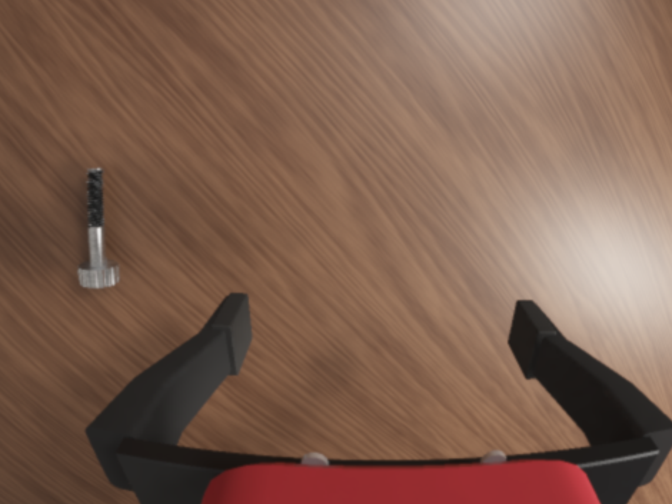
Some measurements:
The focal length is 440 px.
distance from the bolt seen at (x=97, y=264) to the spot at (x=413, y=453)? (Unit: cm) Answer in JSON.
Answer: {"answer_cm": 20.3}
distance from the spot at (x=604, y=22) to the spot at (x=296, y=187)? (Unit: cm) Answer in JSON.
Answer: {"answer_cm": 20.4}
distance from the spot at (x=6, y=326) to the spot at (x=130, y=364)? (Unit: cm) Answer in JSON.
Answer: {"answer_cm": 7.2}
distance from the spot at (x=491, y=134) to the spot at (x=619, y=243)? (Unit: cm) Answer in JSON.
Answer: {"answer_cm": 12.0}
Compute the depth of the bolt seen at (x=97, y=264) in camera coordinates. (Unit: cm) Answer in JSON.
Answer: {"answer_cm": 16.8}
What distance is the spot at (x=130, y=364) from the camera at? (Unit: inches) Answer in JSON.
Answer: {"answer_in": 7.7}
